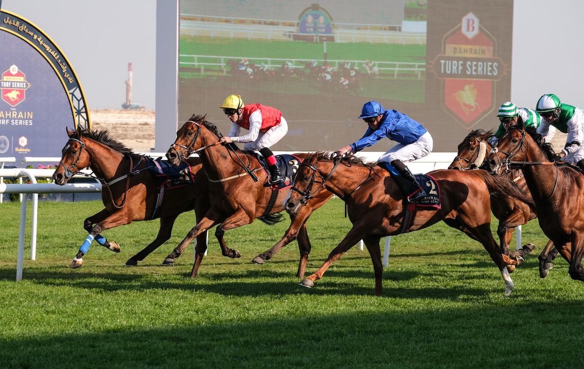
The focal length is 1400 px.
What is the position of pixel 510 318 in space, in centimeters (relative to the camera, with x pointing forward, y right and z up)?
(988, 154, -94)

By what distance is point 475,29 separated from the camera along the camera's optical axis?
49.4 m

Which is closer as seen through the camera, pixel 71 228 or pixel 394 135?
pixel 394 135

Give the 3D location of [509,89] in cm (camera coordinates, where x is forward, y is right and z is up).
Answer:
(5031, 782, 342)

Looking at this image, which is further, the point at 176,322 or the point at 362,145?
the point at 362,145

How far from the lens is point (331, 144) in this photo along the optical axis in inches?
1833

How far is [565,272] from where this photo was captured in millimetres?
14117

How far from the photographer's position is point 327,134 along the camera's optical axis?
152ft

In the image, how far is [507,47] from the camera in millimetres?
50375

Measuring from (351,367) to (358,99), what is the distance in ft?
129

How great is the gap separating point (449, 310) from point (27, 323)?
3.17 meters

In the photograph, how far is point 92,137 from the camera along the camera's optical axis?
44.3 ft

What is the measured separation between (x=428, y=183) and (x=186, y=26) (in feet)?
108

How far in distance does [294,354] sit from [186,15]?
36.9 m

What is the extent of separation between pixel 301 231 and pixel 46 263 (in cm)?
291

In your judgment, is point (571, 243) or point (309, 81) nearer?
point (571, 243)

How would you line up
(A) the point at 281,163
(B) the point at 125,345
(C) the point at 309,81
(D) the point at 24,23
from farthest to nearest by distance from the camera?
(C) the point at 309,81 → (D) the point at 24,23 → (A) the point at 281,163 → (B) the point at 125,345

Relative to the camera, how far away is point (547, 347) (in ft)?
27.3

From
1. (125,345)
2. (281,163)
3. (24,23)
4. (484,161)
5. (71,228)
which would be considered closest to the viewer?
(125,345)

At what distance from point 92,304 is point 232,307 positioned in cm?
107

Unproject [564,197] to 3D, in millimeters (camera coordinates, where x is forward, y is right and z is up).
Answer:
(11078, 2157, -106)

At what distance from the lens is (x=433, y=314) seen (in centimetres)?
1023

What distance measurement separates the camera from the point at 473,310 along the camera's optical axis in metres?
10.5
